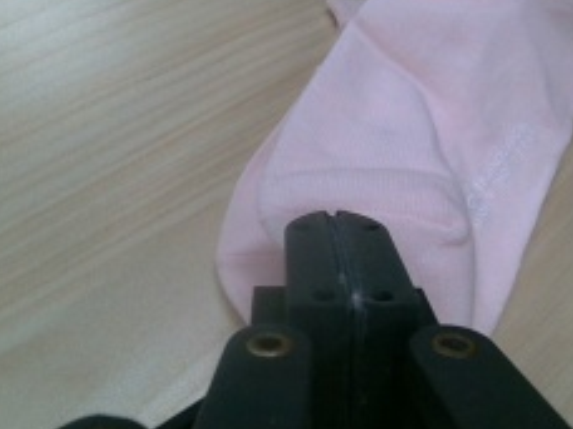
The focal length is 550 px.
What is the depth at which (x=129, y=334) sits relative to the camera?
14.5 cm

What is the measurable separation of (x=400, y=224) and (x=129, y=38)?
133 mm

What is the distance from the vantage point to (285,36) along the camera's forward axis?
214 mm

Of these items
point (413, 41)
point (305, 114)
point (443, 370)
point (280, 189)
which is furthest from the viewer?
point (413, 41)

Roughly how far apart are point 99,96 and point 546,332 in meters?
0.16

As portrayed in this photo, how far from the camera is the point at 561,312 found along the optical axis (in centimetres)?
16.7

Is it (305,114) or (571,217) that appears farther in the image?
(571,217)

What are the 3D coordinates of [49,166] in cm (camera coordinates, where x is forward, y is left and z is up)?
(16.9, 7.4, 1.5)

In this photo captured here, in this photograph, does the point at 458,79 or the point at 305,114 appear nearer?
the point at 305,114

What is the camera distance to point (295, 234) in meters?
0.10

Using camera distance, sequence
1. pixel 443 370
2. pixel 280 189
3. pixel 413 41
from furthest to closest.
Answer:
pixel 413 41
pixel 280 189
pixel 443 370

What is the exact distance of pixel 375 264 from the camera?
0.284 ft

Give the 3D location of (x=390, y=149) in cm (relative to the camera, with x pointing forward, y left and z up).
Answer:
(13.9, -2.6, 1.7)

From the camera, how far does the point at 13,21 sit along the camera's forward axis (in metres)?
0.20

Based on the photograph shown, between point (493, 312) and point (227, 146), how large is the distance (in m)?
0.10

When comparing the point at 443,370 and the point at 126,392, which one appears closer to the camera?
the point at 443,370

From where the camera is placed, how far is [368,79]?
15.6 cm

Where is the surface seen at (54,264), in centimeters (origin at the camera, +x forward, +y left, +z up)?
(15.3, 6.6, -1.4)

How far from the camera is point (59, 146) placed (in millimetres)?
173

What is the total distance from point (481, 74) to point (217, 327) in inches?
4.34

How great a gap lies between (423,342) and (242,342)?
0.079 feet

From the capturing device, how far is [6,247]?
15.3 cm

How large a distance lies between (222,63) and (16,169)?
8.1 centimetres
